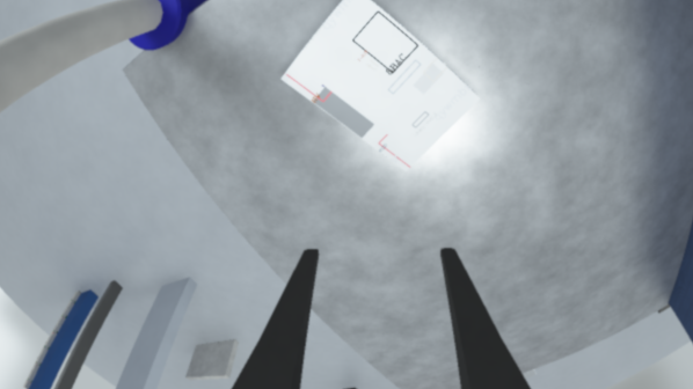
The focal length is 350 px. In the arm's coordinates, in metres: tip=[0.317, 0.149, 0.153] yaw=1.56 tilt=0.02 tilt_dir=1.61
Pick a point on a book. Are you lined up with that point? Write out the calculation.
Book: pixel (379, 81)
Spot straight below the gripper: (373, 91)
Error right in the image ≈ 0.007 m
Error up in the image ≈ 0.011 m
Image right, in the arm's axes = (cos(yaw), sin(yaw)) = (cos(1.56), sin(1.56)) = (0.011, 1.000)
Image up, in the arm's axes = (-sin(yaw), cos(yaw)) = (-1.000, 0.011)
Move = error right · image right + error up · image up = 0.007 · (0.011, 1.000) + 0.011 · (-1.000, 0.011) = (-0.011, 0.007) m
Target = tip + move = (0.317, 0.149) + (-0.011, 0.007) = (0.306, 0.156) m
Distance to move = √((-0.011)² + 0.007²) = 0.013 m
Lined up (within 0.02 m)? 0.013 < 0.02, so yes
